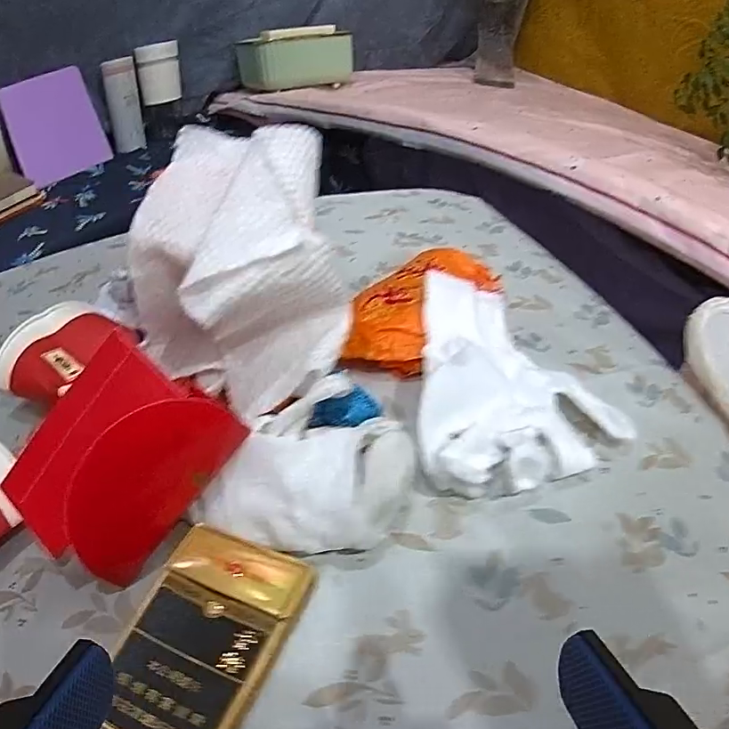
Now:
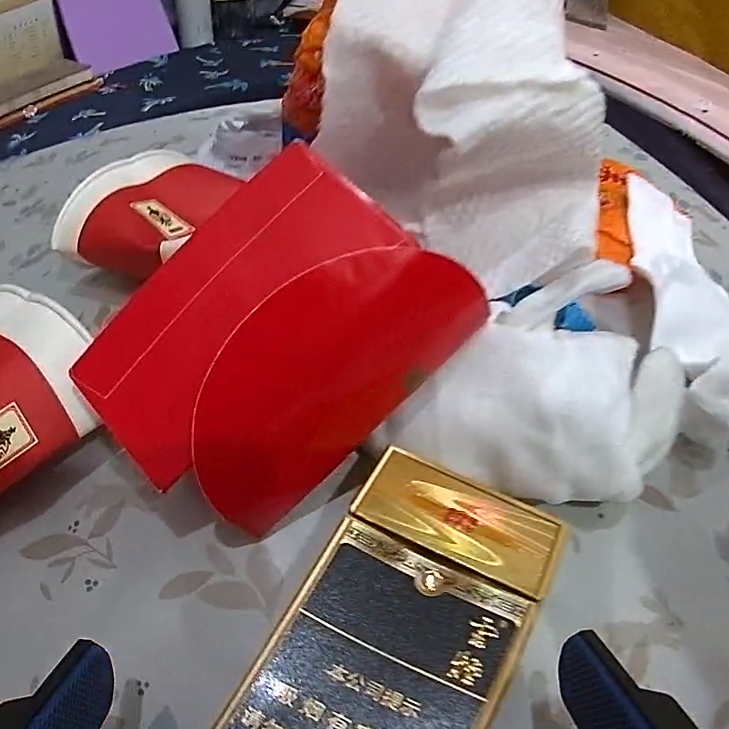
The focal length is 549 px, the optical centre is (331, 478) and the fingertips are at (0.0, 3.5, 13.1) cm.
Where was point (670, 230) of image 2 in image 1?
[468, 314]
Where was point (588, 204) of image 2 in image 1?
[339, 327]
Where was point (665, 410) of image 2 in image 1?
[388, 479]
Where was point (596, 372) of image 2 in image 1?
[328, 459]
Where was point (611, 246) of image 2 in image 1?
[404, 339]
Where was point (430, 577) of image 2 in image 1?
[213, 606]
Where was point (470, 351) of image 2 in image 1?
[241, 454]
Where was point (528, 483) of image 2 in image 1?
[291, 540]
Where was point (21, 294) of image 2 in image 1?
out of view
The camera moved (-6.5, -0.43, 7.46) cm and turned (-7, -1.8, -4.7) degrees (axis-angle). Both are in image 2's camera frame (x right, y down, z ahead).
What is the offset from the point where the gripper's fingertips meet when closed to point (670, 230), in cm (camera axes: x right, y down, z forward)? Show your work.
Same point in image 1: (468, 314)
Lens distortion: too large to triangulate
Estimated depth ~ 20.5 cm
Right of the camera ~ 16.2 cm
Down from the camera ~ -11.8 cm
From the fingertips = (right, down, depth) - fingertips = (16.2, -11.8, 20.5) - (0.0, 3.5, 13.1) = (16.2, -15.3, 7.4) cm
Between the fingers? no
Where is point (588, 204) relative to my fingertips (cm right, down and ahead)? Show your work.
Same point in image 1: (339, 327)
Lens distortion: too large to triangulate
Estimated depth ~ 14.5 cm
Right of the camera ~ 8.2 cm
Down from the camera ~ -8.7 cm
From the fingertips = (right, down, depth) - fingertips = (8.2, -8.7, 14.5) - (0.0, 3.5, 13.1) = (8.2, -12.2, 1.4) cm
Between the fingers? no
